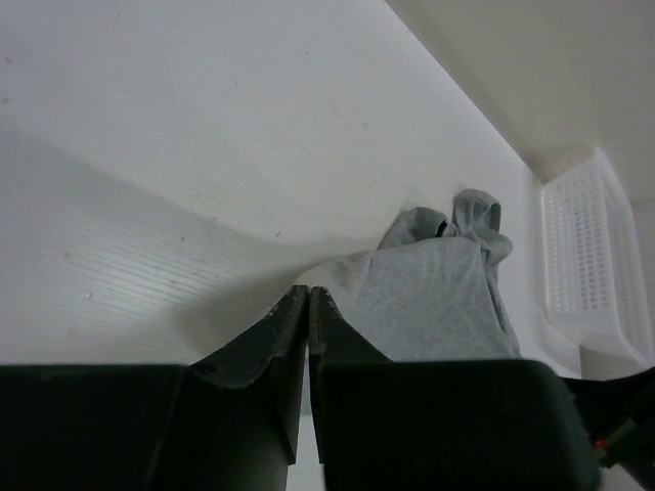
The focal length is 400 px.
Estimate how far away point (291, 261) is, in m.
0.318
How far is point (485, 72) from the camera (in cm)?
59.9
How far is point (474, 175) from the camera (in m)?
0.572
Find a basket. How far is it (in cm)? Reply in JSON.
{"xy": [595, 276], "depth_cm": 61.3}
